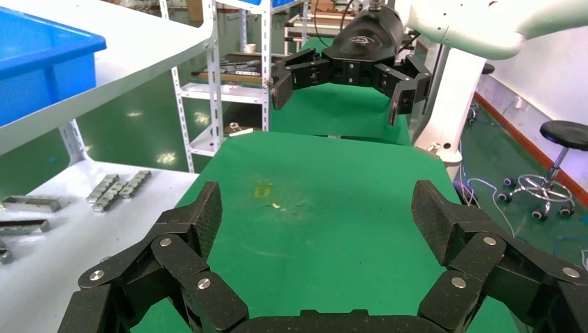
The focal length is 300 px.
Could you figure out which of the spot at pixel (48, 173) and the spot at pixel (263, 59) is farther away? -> The spot at pixel (48, 173) is further away.
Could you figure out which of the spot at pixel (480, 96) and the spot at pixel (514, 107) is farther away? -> The spot at pixel (480, 96) is further away.
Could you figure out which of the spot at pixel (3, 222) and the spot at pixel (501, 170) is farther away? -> The spot at pixel (501, 170) is further away.
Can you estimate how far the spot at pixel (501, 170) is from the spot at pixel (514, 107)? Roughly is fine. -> I get 1.0 metres.
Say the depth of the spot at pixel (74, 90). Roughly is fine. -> Roughly 0.3 metres.
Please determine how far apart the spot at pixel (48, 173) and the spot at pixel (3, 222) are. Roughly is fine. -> I get 1.7 metres.
